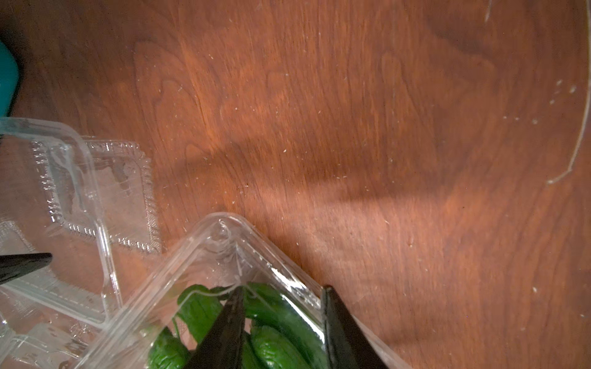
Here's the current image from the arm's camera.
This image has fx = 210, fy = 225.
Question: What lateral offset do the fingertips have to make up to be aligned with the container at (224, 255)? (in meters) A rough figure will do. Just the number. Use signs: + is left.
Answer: 0.05

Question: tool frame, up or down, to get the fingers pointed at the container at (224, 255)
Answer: down

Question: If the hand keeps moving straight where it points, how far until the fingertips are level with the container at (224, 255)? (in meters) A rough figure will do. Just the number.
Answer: 0.06

